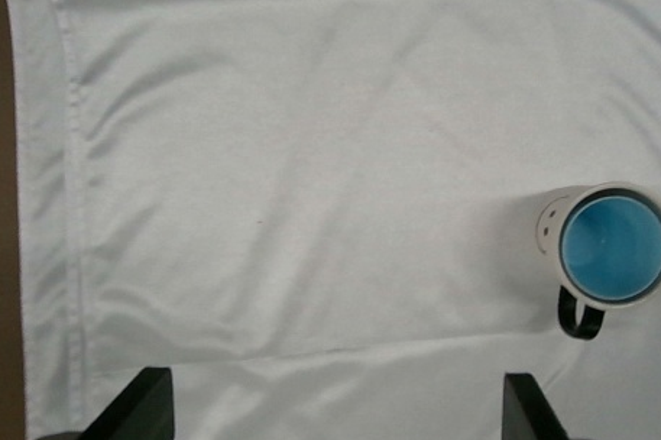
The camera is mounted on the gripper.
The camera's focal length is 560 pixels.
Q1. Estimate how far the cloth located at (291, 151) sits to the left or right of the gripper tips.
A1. left: 6.4cm

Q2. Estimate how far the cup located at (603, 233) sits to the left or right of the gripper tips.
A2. right: 20.7cm

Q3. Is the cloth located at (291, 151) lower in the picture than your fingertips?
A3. no

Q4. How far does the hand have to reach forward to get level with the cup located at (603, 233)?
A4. 31.9cm

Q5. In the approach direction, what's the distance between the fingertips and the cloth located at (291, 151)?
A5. 33.8cm

